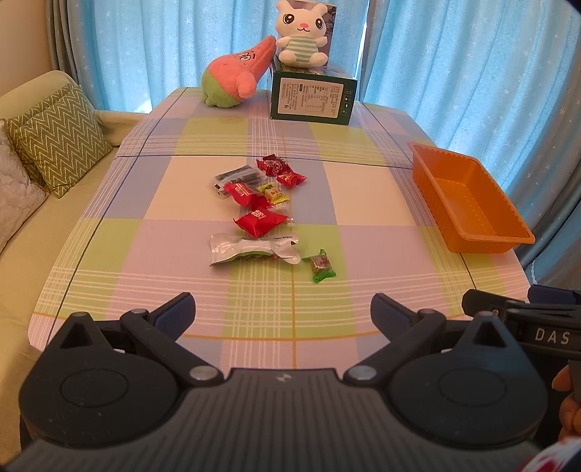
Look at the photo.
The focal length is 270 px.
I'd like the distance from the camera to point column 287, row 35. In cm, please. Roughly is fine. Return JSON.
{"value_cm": 52}
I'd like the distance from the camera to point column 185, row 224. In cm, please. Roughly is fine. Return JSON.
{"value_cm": 38}
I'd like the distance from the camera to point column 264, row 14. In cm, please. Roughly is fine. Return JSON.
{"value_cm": 74}
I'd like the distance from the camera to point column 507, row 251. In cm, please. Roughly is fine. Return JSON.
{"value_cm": 38}
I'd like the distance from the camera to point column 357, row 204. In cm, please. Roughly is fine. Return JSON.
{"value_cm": 44}
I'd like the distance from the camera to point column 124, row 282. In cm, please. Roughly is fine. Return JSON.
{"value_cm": 30}
